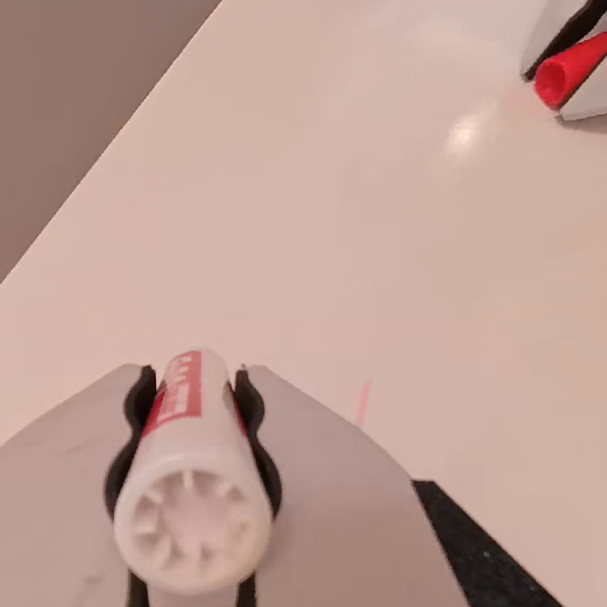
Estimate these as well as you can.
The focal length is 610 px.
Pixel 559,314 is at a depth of 23 cm.
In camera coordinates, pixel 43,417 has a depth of 10 cm.
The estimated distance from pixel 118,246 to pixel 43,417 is 12 cm.
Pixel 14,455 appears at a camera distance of 9 cm.
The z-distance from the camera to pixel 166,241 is 22 cm.
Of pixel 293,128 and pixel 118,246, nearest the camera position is pixel 118,246.
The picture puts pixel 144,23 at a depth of 26 cm.
